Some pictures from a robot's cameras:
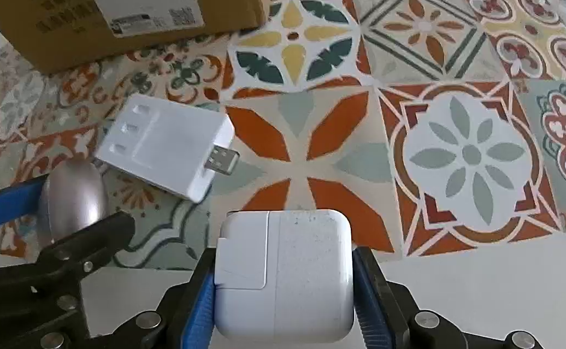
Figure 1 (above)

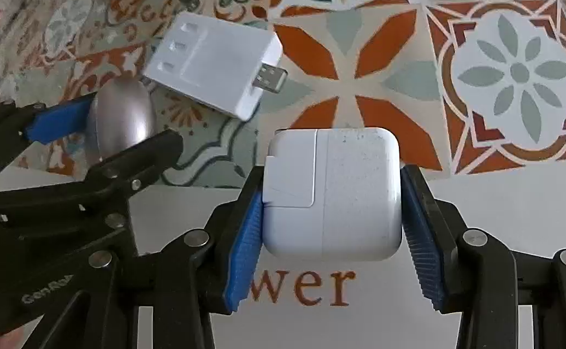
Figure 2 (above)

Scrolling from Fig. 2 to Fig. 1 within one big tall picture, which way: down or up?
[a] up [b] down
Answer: a
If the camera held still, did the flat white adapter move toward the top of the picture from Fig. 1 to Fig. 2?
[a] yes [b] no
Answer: a
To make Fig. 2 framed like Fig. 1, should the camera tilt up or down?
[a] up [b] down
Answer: a
